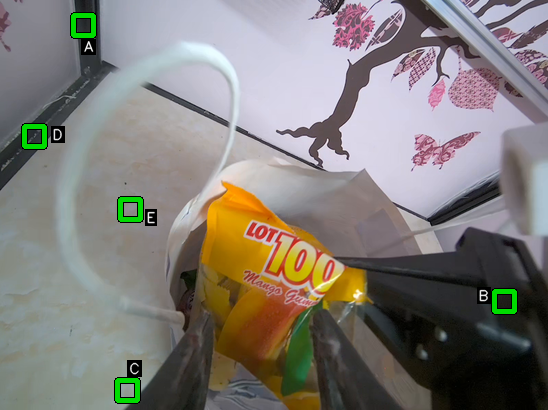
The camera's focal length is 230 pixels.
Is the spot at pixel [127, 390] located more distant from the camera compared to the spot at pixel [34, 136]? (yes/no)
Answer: no
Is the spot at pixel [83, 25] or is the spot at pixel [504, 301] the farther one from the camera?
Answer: spot at pixel [83, 25]
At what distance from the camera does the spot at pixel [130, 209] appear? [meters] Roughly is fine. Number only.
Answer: 0.36
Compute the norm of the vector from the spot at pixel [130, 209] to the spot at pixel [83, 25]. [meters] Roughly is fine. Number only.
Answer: 0.37
